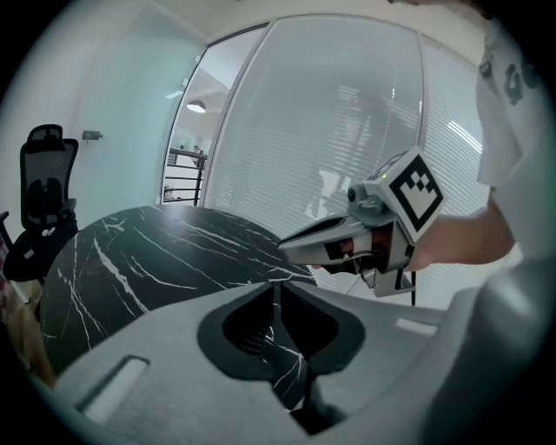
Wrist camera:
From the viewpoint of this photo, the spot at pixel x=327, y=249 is 127 millimeters away.
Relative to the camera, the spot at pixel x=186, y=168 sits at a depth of 1688 millimeters.
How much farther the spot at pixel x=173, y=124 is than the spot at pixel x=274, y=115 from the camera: 437 millimeters.
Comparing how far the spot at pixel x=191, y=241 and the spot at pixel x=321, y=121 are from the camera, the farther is the spot at pixel x=321, y=121.
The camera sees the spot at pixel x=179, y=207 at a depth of 563 millimeters.
